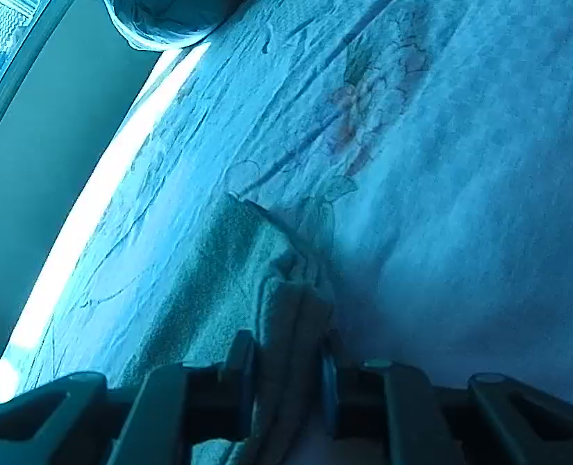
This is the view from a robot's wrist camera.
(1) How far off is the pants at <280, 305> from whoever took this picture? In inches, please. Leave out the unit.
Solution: 5.0
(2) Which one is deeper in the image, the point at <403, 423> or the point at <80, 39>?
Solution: point at <80, 39>
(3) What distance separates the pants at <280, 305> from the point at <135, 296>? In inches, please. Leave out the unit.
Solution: 10.3
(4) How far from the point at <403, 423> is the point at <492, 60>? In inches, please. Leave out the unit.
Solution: 5.7
